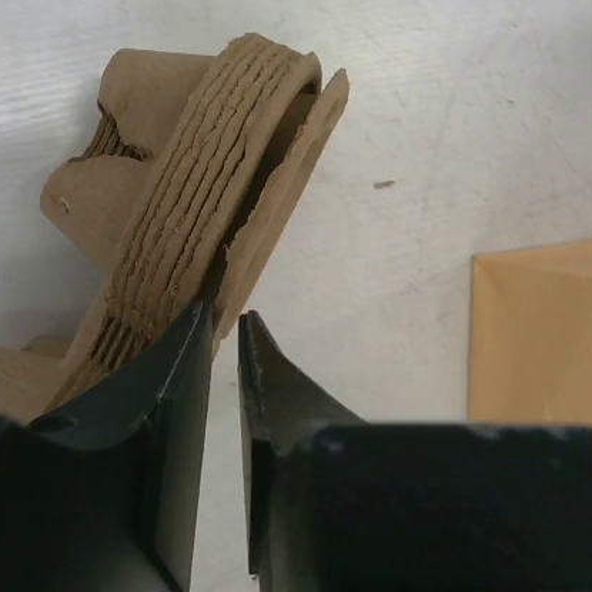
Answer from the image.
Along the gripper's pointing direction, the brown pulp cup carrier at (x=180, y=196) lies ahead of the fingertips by 3 centimetres.
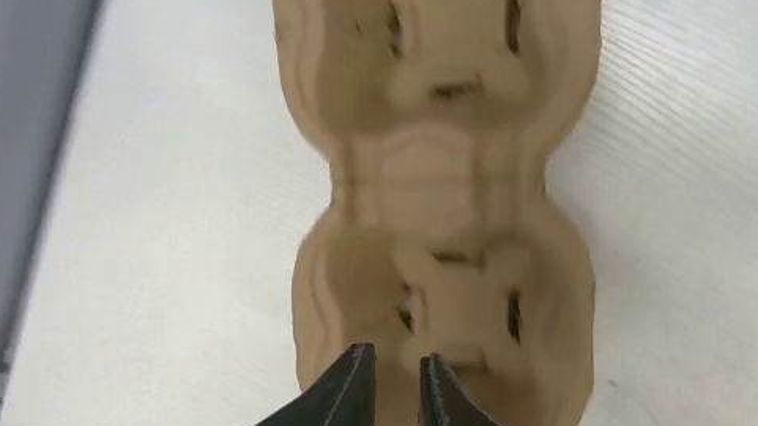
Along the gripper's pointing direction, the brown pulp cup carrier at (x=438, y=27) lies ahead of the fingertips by 8 centimetres.
